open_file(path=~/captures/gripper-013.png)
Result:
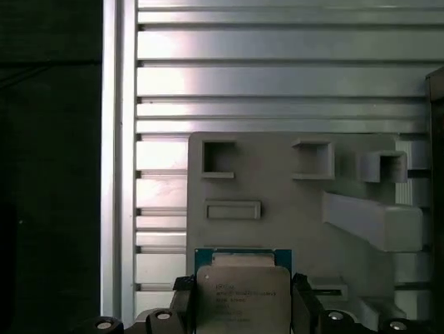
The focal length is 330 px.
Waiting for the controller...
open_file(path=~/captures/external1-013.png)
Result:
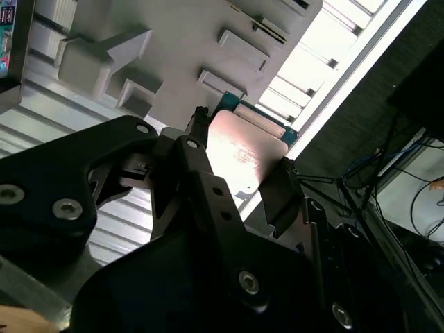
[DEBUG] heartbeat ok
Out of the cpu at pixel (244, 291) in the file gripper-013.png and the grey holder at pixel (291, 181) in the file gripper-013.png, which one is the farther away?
grey holder
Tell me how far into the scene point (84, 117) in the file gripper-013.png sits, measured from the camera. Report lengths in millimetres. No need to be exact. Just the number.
1199
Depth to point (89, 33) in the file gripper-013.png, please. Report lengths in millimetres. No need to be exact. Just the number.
1206
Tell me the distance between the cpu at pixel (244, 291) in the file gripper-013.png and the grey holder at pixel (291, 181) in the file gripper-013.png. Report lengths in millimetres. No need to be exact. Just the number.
211
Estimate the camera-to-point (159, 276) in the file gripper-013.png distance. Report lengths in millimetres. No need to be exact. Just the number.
351
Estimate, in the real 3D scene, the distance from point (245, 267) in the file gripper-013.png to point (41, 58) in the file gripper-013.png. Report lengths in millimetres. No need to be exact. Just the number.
1332
